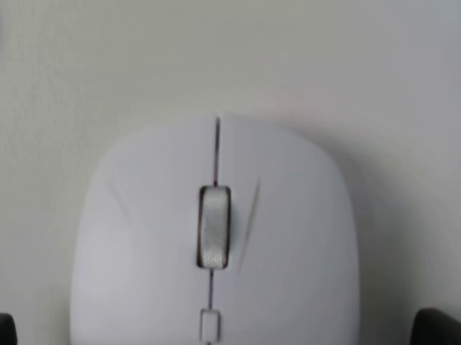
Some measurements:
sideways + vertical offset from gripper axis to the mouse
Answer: 7mm right, 12mm up.
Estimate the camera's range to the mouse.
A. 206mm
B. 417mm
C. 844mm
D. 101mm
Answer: D
